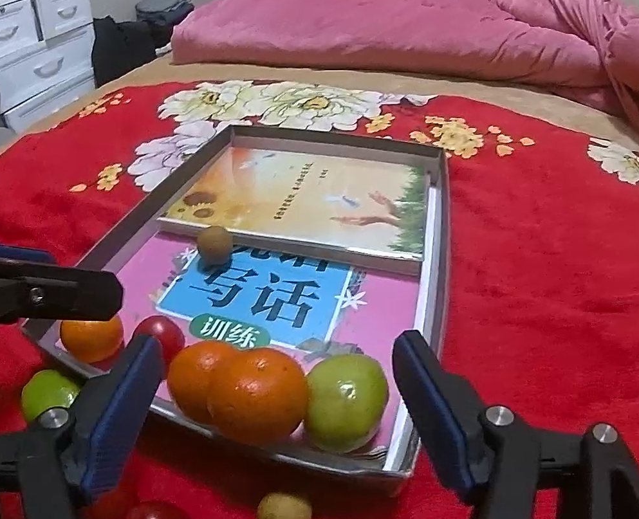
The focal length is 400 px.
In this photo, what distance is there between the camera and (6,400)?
0.574ft

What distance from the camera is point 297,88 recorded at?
52.2 cm

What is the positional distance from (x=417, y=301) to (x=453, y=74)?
0.56 meters

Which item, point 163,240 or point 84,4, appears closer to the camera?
point 163,240

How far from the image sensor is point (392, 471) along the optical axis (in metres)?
0.14

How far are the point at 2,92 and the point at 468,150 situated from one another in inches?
56.00

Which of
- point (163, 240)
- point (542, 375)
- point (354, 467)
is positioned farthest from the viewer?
point (163, 240)

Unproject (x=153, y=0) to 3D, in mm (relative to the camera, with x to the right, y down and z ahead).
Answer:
(-957, -1533, 1820)

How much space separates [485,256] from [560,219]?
0.306ft

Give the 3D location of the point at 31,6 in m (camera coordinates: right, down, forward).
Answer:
(-1.021, -0.905, 0.913)

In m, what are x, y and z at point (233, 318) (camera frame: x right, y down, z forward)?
(-0.052, 0.036, 0.235)

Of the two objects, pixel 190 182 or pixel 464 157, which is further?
pixel 464 157

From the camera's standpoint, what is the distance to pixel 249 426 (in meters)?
0.14

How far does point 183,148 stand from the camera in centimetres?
40.9

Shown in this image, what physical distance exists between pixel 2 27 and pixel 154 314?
1400 millimetres

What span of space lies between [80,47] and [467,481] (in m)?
1.74

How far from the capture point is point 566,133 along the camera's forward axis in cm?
41.3

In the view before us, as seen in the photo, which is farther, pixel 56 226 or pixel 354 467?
pixel 56 226

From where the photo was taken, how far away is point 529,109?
1.695ft

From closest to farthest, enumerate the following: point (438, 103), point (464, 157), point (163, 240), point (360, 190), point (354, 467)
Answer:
point (354, 467), point (163, 240), point (360, 190), point (464, 157), point (438, 103)

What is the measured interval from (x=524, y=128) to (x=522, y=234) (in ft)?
0.68

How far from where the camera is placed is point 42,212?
12.59 inches

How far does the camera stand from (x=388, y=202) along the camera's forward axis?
318 millimetres
